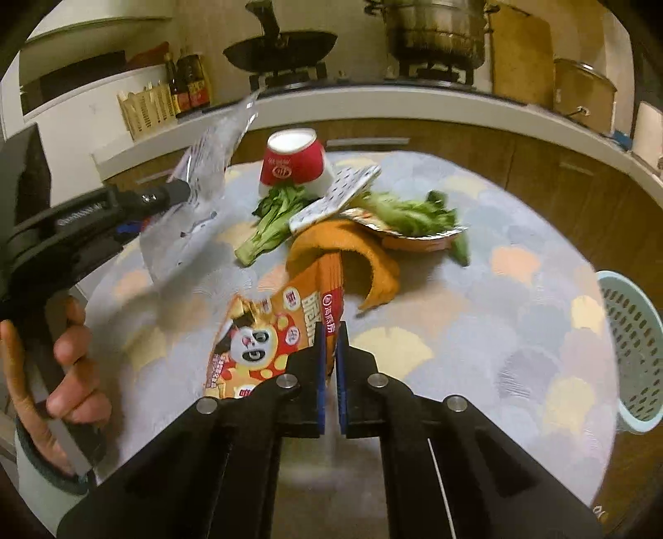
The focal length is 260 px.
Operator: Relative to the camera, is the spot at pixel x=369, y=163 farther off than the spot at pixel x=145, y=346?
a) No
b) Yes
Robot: b
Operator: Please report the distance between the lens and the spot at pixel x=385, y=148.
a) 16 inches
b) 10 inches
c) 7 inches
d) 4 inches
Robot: a
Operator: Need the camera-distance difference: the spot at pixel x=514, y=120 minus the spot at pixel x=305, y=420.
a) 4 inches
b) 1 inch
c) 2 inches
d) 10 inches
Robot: d
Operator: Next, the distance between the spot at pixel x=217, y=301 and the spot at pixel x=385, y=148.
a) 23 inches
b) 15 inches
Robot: b
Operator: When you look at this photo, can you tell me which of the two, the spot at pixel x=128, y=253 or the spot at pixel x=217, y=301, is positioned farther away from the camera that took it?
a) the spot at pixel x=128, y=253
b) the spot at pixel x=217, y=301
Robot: a
